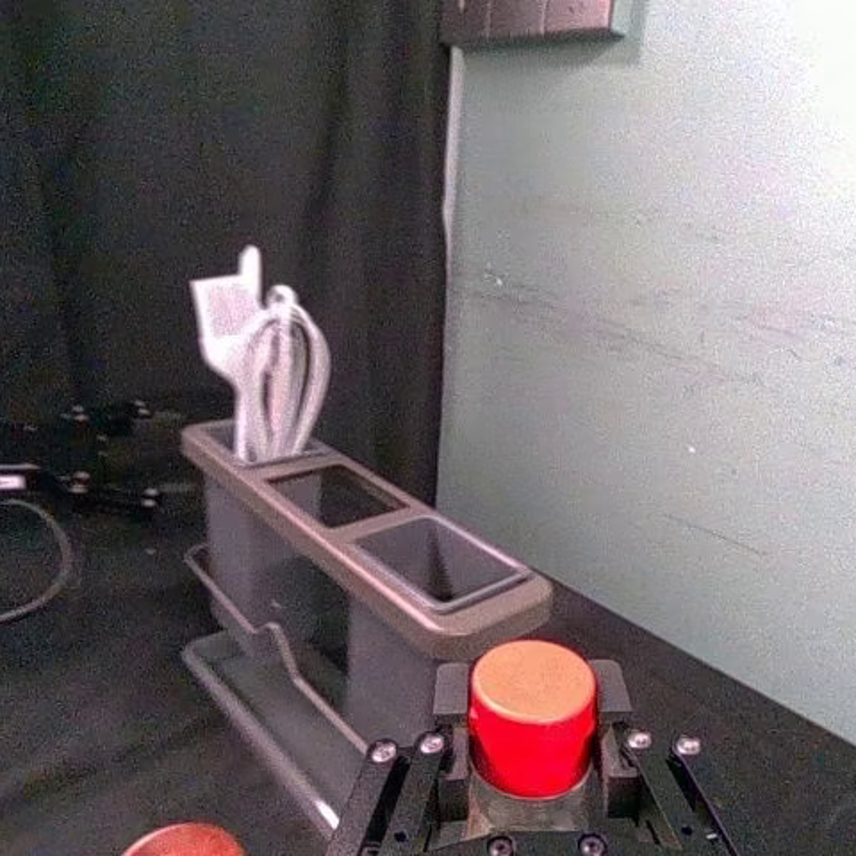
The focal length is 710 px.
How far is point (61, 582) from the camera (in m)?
0.514
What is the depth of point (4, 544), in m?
0.536
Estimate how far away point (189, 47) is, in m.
0.807
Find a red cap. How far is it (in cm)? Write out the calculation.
Position in the image: (530, 687)
Edges: (532, 641), (532, 796)
Size in the image = 796 - 641 = 155 px
Real size ≈ 2.8 cm
Depth = focal length * real size / size in the image = 710 * 2.8 / 155 = 12.8 cm
